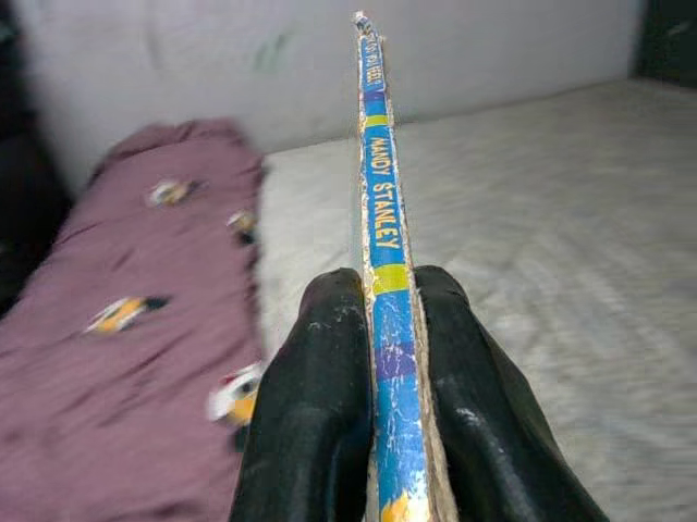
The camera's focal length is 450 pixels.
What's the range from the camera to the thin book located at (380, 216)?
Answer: Maybe 9.9 cm.
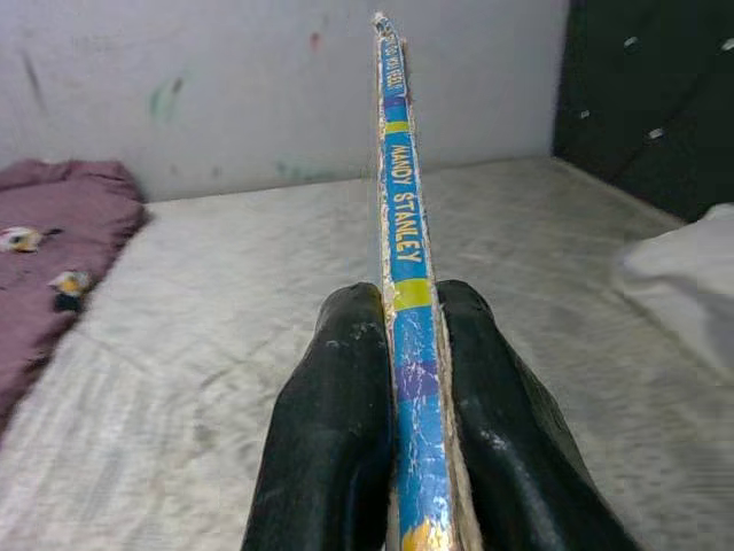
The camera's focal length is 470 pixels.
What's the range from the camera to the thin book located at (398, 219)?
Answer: Maybe 9.8 cm.
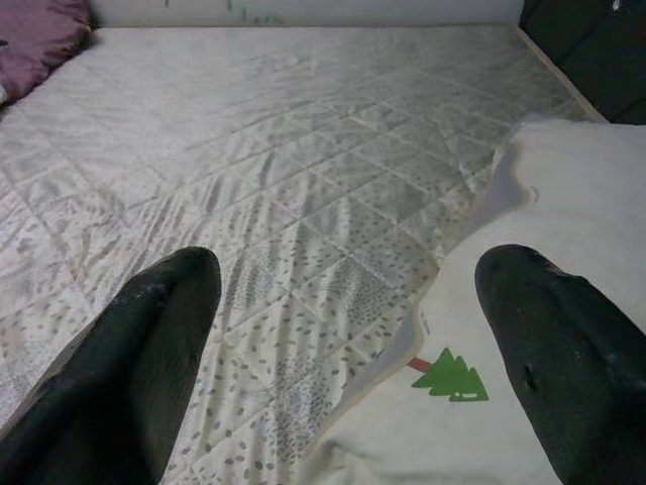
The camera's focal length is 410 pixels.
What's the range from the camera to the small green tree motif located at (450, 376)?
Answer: Maybe 28.7 cm.
